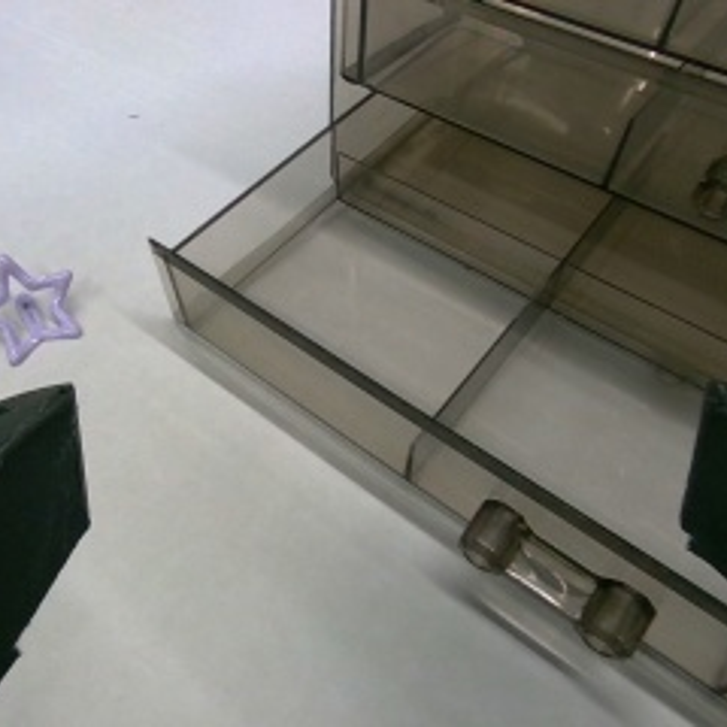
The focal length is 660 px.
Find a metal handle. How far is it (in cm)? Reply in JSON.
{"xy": [604, 604], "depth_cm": 11.7}
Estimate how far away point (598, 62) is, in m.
0.138
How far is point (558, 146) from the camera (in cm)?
15.6
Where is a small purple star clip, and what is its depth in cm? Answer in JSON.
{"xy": [40, 325], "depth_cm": 18.2}
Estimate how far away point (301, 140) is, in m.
0.235
